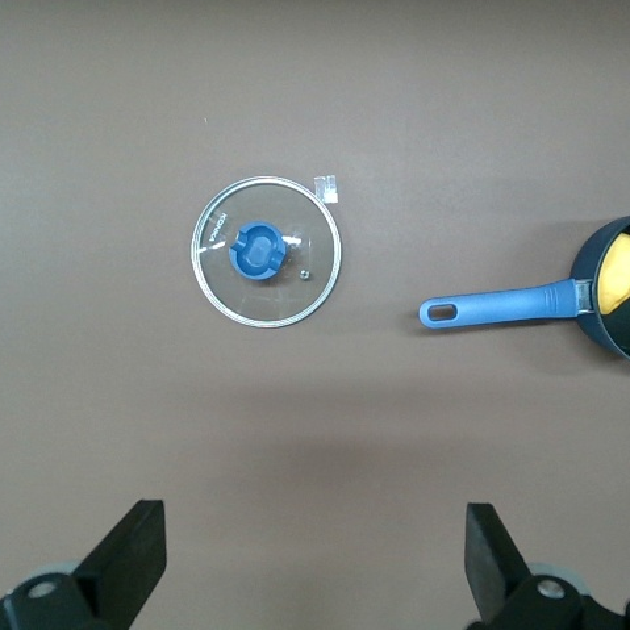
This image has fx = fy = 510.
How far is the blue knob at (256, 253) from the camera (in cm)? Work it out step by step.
Actual size: about 6.1 cm
Endpoints: (245, 277), (271, 225)
Size in pixels = sqrt((271 - 245)^2 + (277 - 225)^2) = 58 px
Distance = focal length * actual size / size in pixels = 510 * 6.1 / 58 = 53.6 cm
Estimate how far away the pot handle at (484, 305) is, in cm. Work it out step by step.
Actual size: about 17.1 cm
Endpoints: (419, 311), (588, 296)
Size in pixels = sqrt((588 - 419)^2 + (311 - 296)^2) = 170 px
Distance = focal length * actual size / size in pixels = 510 * 17.1 / 170 = 51.3 cm
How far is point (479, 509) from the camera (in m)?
0.149
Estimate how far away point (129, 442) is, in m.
0.614
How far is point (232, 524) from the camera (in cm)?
61.8
